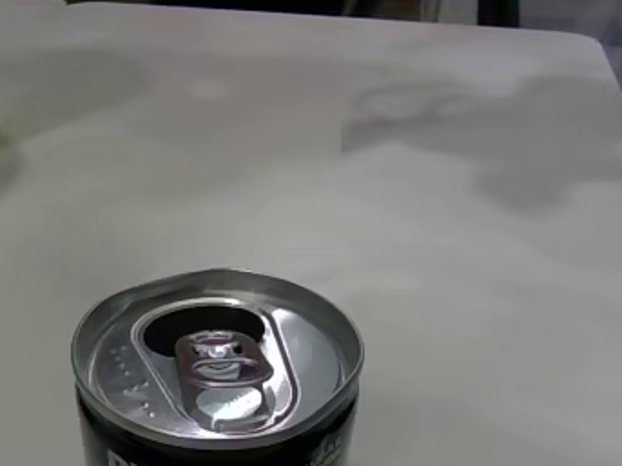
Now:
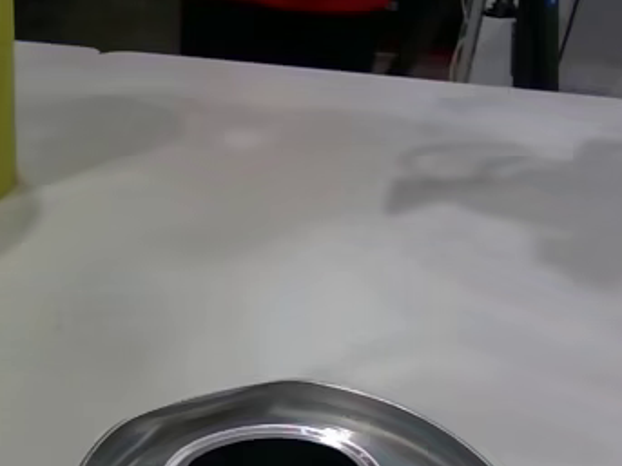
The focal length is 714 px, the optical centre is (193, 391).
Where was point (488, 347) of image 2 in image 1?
[422, 266]
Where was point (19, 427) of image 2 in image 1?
[20, 348]
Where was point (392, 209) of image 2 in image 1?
[348, 148]
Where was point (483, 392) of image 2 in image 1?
[413, 304]
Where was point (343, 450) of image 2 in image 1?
[250, 309]
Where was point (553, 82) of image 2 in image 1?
[513, 15]
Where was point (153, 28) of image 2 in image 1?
out of view
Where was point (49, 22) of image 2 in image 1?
out of view
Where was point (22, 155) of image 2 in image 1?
[1, 110]
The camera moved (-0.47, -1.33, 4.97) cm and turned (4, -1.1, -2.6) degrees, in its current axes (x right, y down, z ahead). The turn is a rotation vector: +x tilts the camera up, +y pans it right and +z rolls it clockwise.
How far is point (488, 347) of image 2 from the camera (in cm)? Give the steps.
In image 1: (422, 266)
Lens distortion: small
Without the rotation = (422, 266) rotated by (-4, 1.1, 2.6) degrees = (439, 327)
Shift in x = 439 − 488 = -49 px
Pixels from centre = 439 − 193 = 246 px
Depth = (focal length × move right − pixels from centre × move ahead) / shift = (714 × (-0.47) − 246 × 4.97) / (-49) = (-335.58 − 1222.62) / (-49) = -1558.2 / (-49) = 31.8 cm
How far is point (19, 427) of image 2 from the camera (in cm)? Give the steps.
In image 1: (20, 348)
Lens distortion: small
Without the rotation = (20, 348) rotated by (-4, 1.1, 2.6) degrees = (36, 391)
Shift in y = 391 − 427 = -36 px
Pixels from centre = 391 − 391 = 0 px
Depth = (focal length × move down − pixels from centre × move ahead) / shift = (714 × (-1.33) − 0 × 4.97) / (-36) = (-949.62 − 0) / (-36) = -949.62 / (-36) = 26.4 cm
